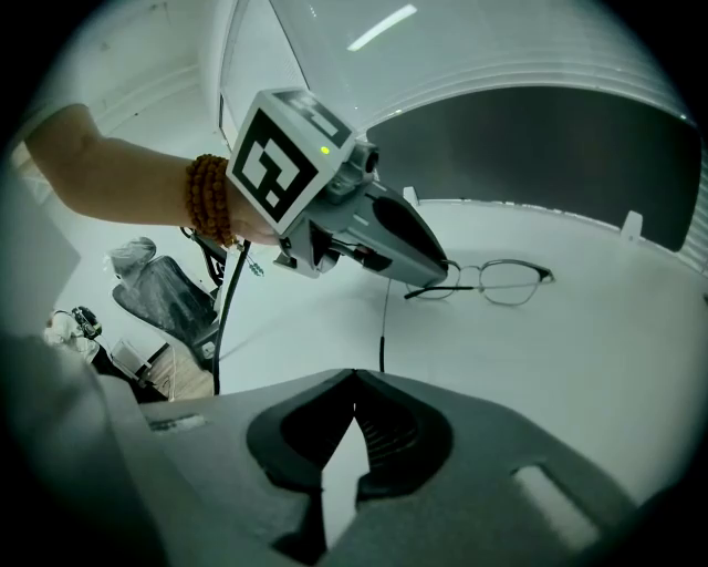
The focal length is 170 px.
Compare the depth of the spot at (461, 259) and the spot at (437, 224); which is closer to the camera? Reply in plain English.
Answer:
Depth-wise, of the spot at (461, 259) and the spot at (437, 224), the nearer is the spot at (461, 259).
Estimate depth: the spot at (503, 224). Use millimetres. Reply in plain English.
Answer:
In camera coordinates, the spot at (503, 224) has a depth of 238 mm.
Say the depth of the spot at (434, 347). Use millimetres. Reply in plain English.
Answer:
From the viewpoint of this photo, the spot at (434, 347) is 140 mm away.
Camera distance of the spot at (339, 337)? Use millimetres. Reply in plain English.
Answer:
The spot at (339, 337) appears at a camera distance of 193 mm.
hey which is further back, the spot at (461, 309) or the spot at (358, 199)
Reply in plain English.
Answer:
Of the pair the spot at (461, 309) and the spot at (358, 199), the one farther out is the spot at (461, 309).
